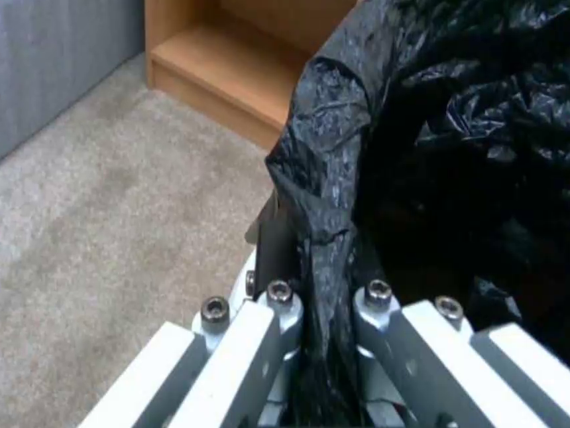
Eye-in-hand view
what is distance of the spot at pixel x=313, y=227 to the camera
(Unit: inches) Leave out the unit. 4
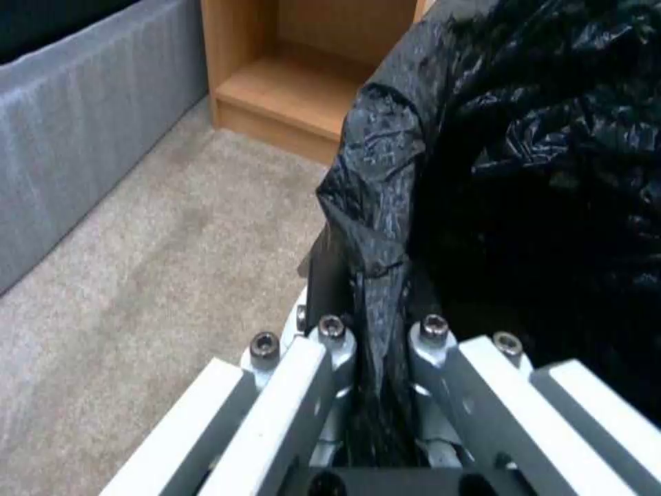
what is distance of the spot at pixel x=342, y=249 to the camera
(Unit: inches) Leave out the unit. 4
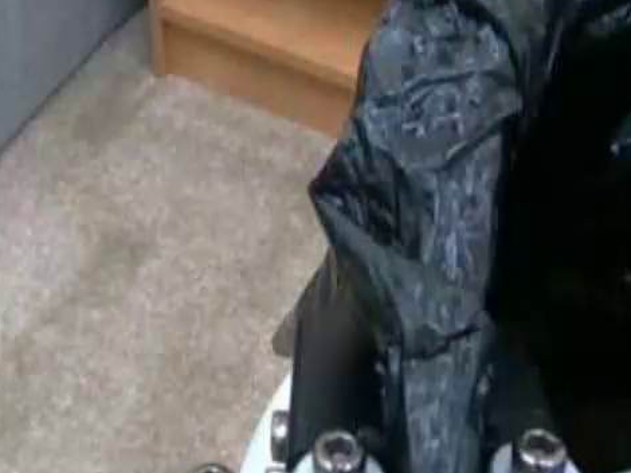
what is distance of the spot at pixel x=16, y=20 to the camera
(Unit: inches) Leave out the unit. 25
